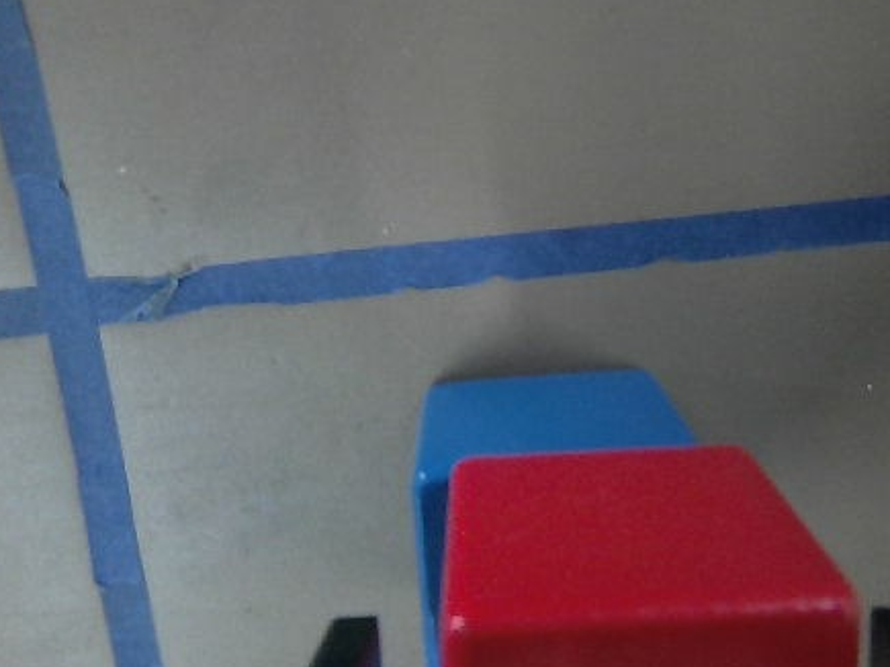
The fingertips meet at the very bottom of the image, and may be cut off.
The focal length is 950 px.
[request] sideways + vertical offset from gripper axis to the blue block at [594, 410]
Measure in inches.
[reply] 0.1 inches to the left, then 1.4 inches up.
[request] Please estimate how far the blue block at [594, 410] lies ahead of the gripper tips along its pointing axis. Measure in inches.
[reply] 0.9 inches.
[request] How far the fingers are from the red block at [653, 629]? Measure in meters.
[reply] 0.056 meters.
